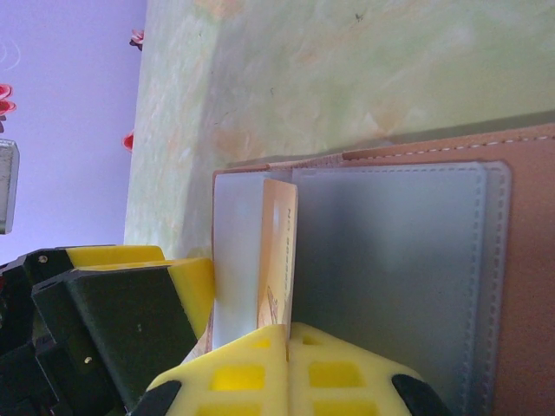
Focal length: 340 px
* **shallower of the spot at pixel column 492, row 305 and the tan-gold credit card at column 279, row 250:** spot at pixel column 492, row 305
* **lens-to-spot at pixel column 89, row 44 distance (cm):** 54.4
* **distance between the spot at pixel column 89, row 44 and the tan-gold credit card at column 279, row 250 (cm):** 61.2
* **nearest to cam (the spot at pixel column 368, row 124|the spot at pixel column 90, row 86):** spot at pixel column 368, row 124
